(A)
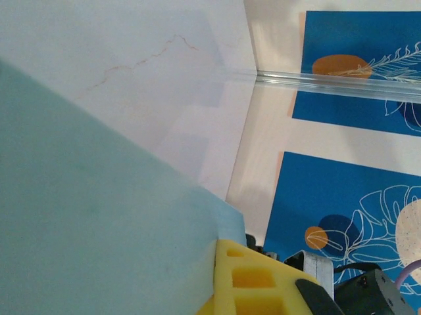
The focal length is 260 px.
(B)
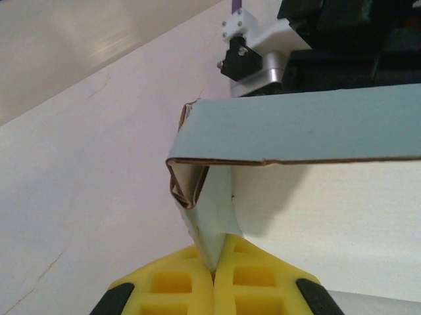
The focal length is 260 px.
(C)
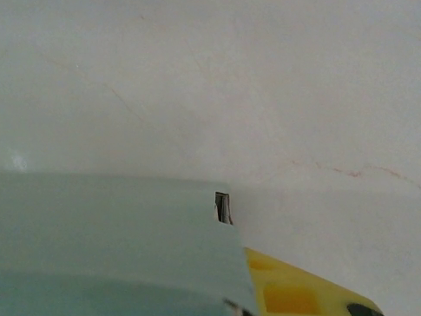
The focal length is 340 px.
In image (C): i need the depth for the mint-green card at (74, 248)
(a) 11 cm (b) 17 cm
(b) 17 cm
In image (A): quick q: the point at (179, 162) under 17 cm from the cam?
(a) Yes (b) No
(b) No
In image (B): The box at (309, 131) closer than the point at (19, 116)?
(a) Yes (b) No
(a) Yes
